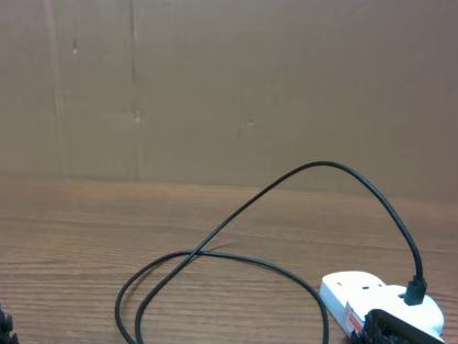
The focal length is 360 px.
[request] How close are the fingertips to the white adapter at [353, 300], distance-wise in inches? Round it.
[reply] roughly 10 in
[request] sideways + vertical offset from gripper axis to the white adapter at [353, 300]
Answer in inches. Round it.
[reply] 5 in right, then 5 in down
